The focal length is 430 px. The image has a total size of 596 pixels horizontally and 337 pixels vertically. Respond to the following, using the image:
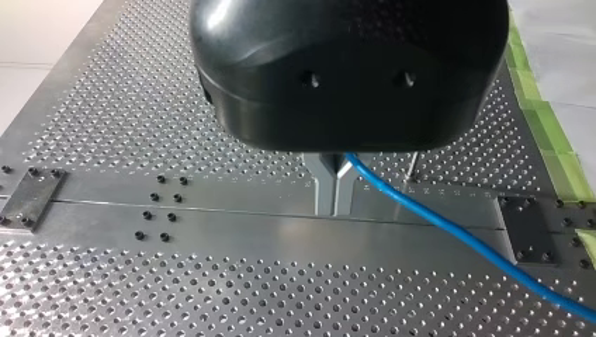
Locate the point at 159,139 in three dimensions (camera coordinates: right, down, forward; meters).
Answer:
(-0.210, -0.062, 0.628)

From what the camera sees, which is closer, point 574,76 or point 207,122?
point 207,122

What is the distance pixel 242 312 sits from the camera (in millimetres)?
457

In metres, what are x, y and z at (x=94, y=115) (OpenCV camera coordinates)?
(-0.319, -0.101, 0.658)

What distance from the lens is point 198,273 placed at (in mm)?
487

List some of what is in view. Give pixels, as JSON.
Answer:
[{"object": "blue cable", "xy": [450, 225]}]

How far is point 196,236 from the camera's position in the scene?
1.703 ft

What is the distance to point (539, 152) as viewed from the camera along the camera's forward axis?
62.7 centimetres

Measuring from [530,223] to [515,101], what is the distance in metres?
0.254

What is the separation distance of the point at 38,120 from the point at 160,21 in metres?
0.319

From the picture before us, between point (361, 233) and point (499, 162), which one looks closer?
point (361, 233)

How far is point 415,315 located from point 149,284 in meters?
0.293

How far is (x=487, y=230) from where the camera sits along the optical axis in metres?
0.535

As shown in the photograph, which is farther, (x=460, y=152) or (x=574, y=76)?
(x=574, y=76)

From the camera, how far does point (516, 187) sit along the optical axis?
0.581m

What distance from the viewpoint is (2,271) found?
48.2cm

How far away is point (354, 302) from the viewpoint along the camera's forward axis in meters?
0.467

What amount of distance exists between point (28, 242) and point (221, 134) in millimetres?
282
